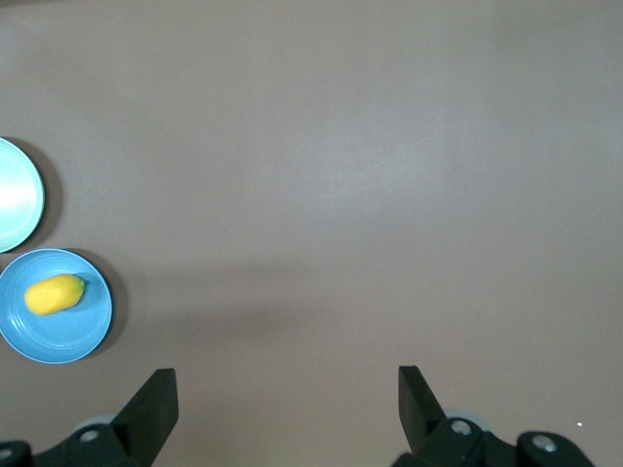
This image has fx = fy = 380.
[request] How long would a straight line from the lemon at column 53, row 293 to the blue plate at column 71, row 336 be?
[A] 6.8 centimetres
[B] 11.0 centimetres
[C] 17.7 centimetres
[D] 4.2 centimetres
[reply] B
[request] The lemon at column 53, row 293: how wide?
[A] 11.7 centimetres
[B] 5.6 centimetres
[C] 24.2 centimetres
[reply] B
